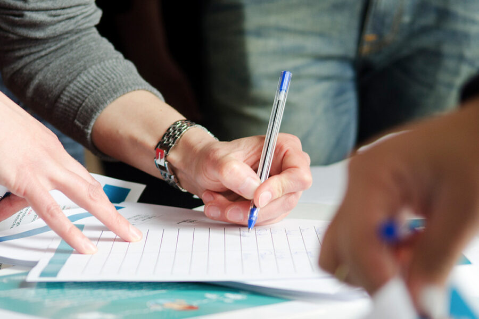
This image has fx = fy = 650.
Length of the ballpoint pen at pixel <270, 139> (longest side)? Round it.

14 cm

Can I get the width of the ballpoint pen at pixel <270, 139>? Round it.

1 cm

Could a parallel gripper set to 4 cm close around the ribbed cuff? (yes/no)

No

Which object lies further away from the lens, the printed form at pixel <187, 250> or the silver bracelet?

The silver bracelet

